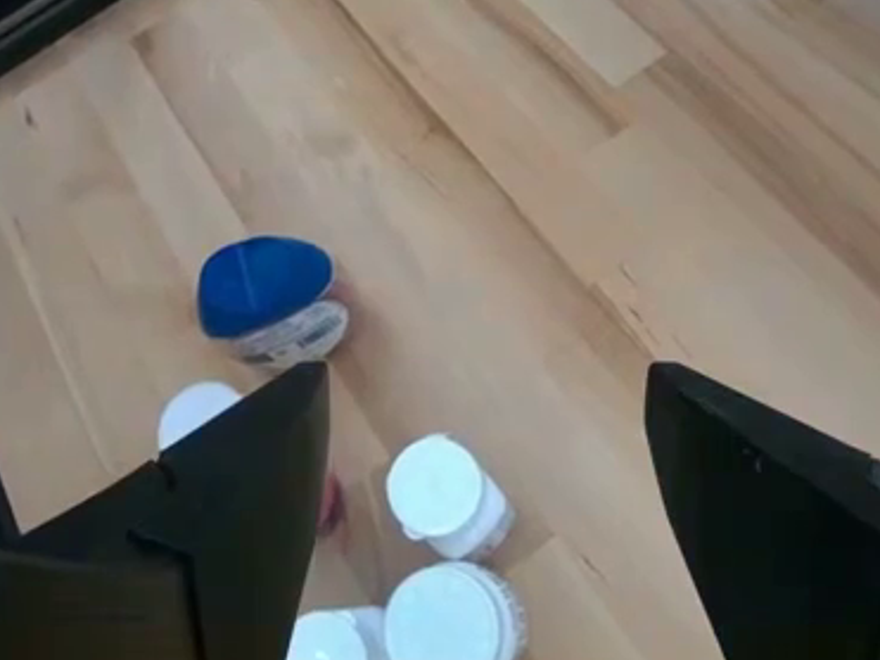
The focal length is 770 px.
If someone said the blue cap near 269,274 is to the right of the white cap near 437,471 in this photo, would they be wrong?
Yes
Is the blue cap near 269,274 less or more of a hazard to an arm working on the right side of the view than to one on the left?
Less
